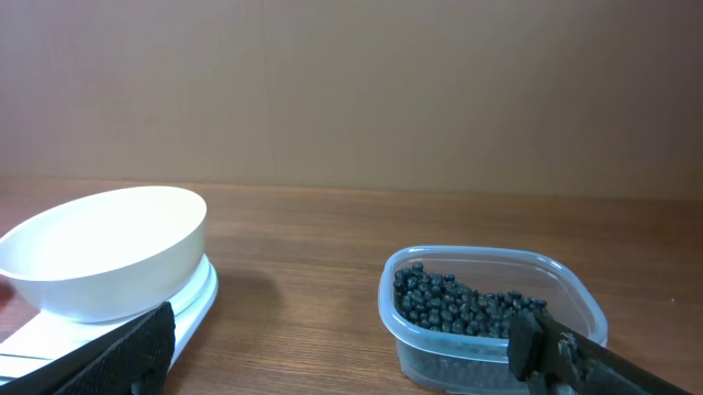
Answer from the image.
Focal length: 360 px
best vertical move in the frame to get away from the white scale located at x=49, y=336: up
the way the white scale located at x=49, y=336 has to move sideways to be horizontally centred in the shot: right.
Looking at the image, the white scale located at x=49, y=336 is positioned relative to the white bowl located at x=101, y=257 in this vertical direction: down.
